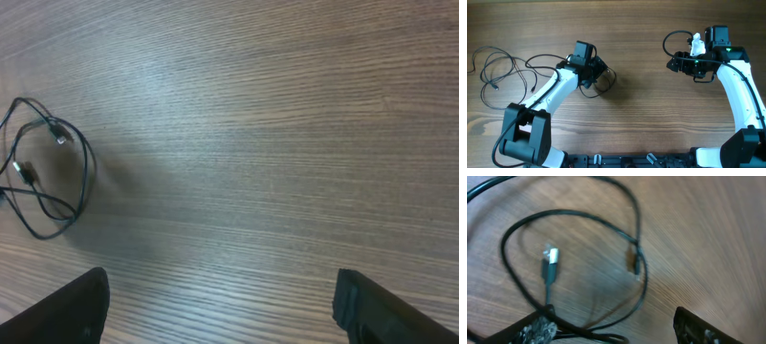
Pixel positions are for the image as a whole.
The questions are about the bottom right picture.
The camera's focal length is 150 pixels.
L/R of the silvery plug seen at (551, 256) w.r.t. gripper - Left
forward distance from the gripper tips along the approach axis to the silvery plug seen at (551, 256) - 0.04 m
